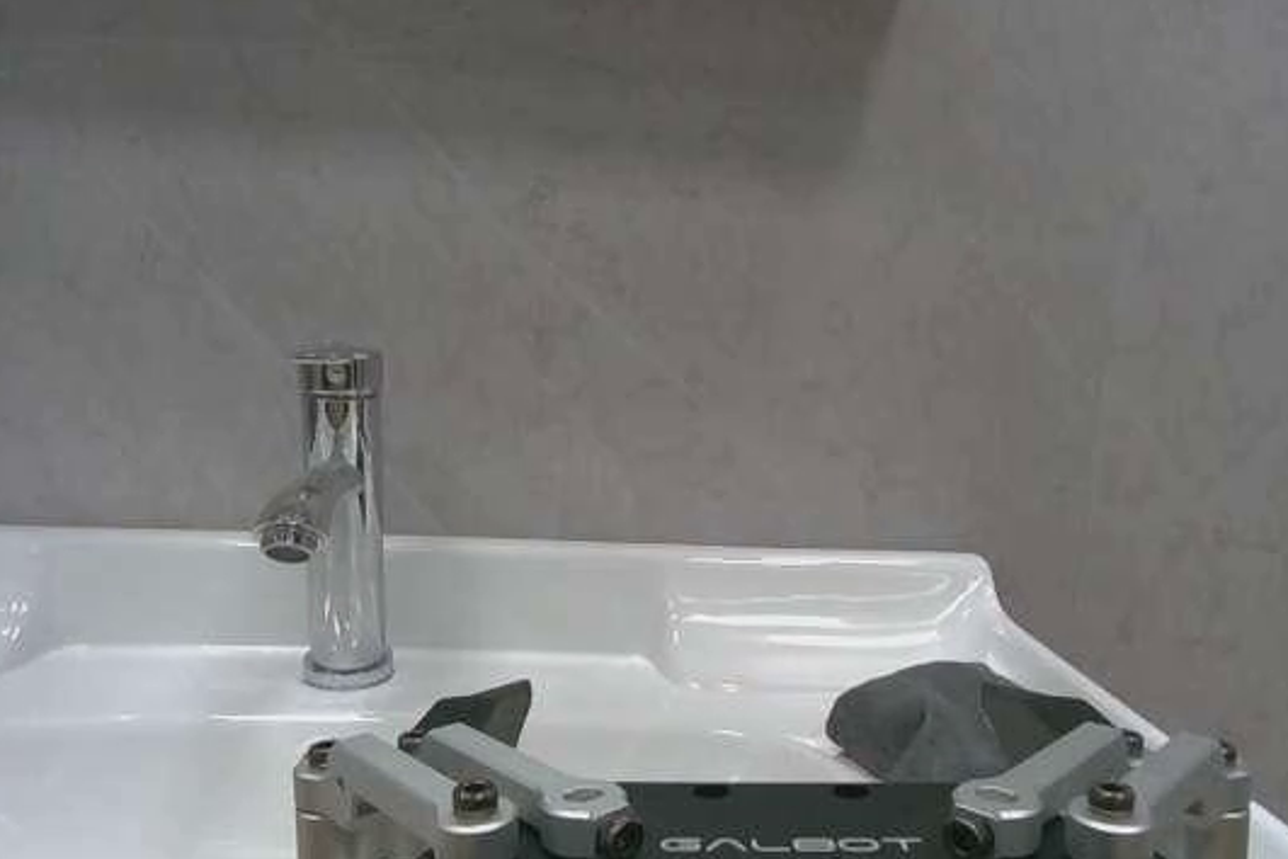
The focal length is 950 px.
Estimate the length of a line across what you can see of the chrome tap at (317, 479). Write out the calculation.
True span ≈ 19.2 cm
Opposite edges: (312, 348), (326, 687)
Span in the image = √((326 − 312)² + (687 − 348)²) = 339 px
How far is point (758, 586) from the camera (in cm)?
61.2
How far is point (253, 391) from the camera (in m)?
0.579
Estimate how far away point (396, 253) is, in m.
0.574
